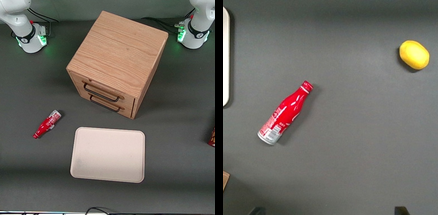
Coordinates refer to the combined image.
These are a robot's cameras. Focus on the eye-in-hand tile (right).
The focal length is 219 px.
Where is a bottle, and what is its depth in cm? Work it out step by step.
Location: (284, 113)
Edge pixels: (263, 141), (310, 83)
Size in pixels = √((310 - 263)² + (141 - 83)²) = 75 px
Physical size ≈ 18.8 cm
Depth = focal length · physical size / size in pixels = 219 · 18.8 / 75 = 54.9 cm
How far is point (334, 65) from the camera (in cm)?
57.7
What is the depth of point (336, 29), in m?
0.567
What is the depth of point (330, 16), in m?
0.563
